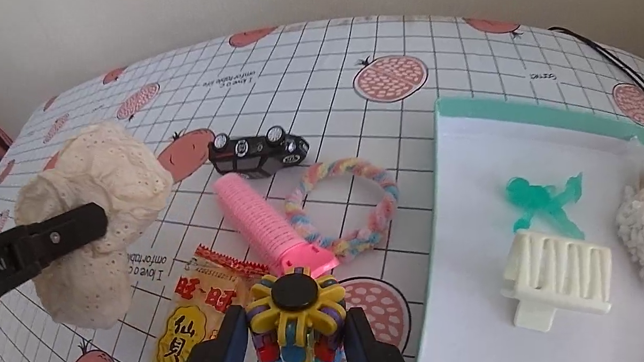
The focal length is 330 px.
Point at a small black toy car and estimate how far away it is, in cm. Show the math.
Location: (254, 156)
Edges: (209, 160), (309, 146)
Apparent size = √((309 - 209)² + (160 - 146)²) = 101 px
True size ≈ 7.3 cm
Depth = focal length · true size / apparent size = 330 · 7.3 / 101 = 23.9 cm
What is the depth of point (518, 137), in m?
0.182
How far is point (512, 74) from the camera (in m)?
0.217
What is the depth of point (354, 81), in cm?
26.6
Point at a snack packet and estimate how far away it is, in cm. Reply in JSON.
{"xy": [215, 282], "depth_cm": 18.3}
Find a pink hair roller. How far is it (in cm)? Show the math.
Location: (284, 251)
Edges: (254, 249), (282, 216)
Apparent size = √((282 - 254)² + (249 - 216)²) = 43 px
True size ≈ 2.5 cm
Depth = focal length · true size / apparent size = 330 · 2.5 / 43 = 19.2 cm
